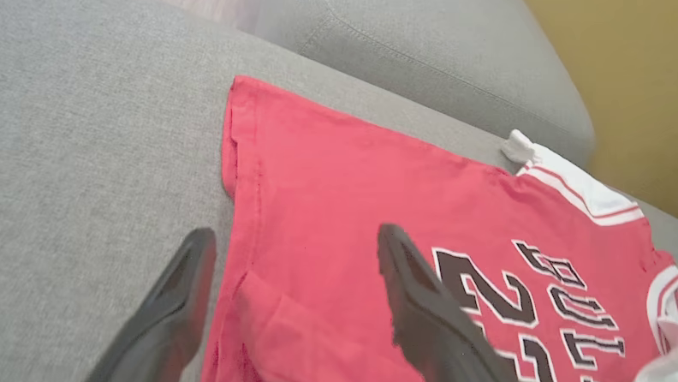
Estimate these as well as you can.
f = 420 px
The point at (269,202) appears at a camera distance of 233 mm.
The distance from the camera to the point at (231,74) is 307 mm.
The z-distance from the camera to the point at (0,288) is 153 mm.
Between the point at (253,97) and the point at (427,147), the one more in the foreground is the point at (253,97).
